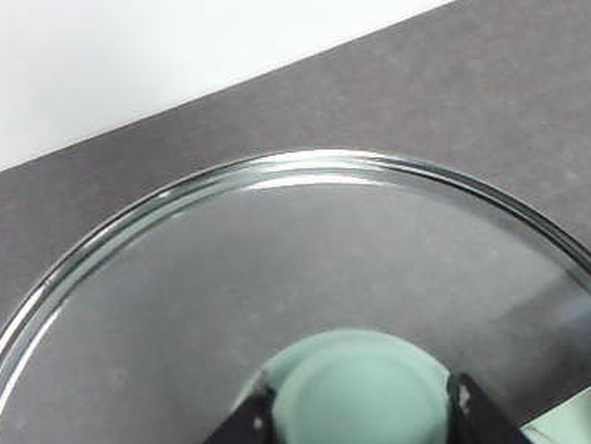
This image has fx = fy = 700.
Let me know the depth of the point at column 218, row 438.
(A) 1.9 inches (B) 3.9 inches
(B) 3.9 inches
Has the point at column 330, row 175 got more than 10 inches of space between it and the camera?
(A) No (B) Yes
(A) No
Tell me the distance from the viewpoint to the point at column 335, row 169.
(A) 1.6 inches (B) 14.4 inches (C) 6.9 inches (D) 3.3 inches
(C) 6.9 inches
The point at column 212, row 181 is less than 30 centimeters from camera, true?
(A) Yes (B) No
(A) Yes
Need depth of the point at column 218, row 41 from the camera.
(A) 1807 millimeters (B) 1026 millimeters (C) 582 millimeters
(C) 582 millimeters
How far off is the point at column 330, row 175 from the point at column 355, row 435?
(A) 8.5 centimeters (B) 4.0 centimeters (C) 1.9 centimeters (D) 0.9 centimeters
(A) 8.5 centimeters
